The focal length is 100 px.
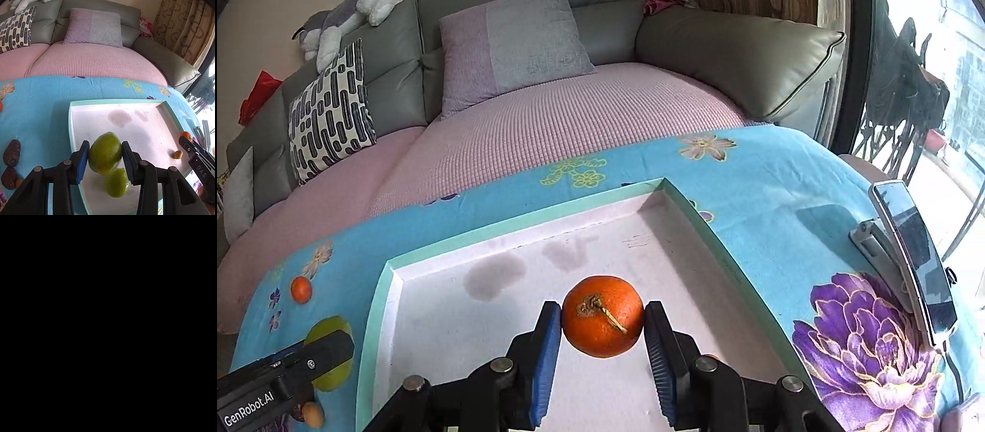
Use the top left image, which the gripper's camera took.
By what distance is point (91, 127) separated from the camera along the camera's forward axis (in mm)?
197

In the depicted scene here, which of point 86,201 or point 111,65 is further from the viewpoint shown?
point 111,65

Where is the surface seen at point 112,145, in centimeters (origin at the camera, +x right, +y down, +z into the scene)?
(0.5, 4.0, 10.0)

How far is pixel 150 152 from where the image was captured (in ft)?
0.62

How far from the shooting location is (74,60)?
36.0 cm

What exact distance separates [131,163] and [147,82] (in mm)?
373

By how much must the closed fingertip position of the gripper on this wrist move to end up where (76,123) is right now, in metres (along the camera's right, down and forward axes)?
(-0.058, -0.016, 0.066)

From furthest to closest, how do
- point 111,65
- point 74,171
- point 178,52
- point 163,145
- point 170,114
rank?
point 178,52 > point 111,65 > point 170,114 > point 163,145 > point 74,171

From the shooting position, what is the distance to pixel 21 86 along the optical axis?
0.696 ft

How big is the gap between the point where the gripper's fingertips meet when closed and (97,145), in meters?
0.03

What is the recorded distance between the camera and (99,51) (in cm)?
46.4

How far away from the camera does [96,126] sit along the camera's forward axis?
0.20 metres

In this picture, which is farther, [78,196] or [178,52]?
[178,52]

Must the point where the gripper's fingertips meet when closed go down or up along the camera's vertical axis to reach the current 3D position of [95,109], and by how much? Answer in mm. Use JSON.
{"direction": "up", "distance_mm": 43}

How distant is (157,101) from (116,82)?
0.14m

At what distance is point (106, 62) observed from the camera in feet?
1.30

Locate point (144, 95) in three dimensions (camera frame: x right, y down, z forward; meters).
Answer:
(0.119, -0.040, 0.315)

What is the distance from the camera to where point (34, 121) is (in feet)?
0.55

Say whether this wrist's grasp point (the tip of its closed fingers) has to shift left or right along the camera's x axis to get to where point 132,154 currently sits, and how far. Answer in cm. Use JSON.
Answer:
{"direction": "right", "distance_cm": 2.9}

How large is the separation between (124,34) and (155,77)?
0.53 meters

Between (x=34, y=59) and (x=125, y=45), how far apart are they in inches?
27.75

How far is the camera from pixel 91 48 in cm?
47.3

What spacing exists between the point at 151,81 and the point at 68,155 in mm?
459

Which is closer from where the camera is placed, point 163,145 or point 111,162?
point 111,162

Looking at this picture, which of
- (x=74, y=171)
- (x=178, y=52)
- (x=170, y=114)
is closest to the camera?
(x=74, y=171)

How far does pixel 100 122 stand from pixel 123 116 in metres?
0.06

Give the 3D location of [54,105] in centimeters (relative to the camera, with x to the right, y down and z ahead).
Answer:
(-12.0, -0.7, 20.8)
